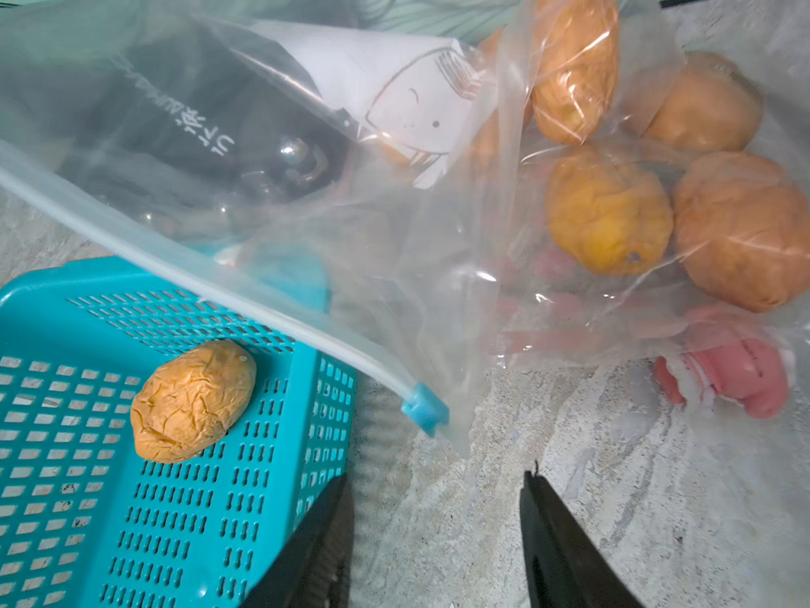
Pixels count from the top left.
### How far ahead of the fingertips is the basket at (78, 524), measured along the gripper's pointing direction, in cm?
9.4 cm

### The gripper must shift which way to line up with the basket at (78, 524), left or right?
left

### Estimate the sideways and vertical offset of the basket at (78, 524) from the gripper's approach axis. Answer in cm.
left: 27.3 cm, down: 16.5 cm

